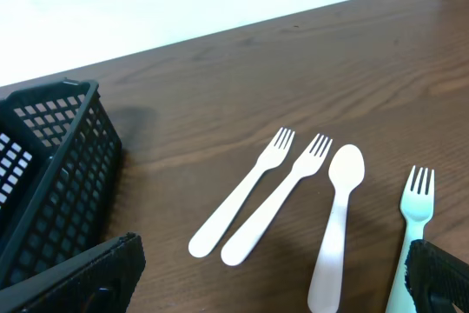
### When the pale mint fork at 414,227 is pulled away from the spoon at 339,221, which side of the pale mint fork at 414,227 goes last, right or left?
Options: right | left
left

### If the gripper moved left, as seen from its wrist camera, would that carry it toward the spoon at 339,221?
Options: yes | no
no

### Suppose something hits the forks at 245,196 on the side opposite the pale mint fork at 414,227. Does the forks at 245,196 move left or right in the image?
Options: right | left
right

